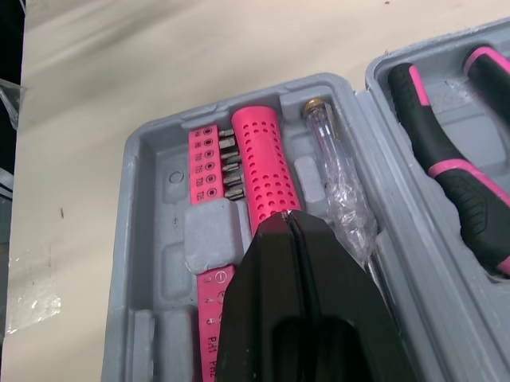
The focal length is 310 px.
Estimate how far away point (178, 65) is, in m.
0.226
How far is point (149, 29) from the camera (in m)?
0.262
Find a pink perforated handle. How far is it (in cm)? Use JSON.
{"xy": [272, 194], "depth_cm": 12.9}
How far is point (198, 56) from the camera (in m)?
0.226
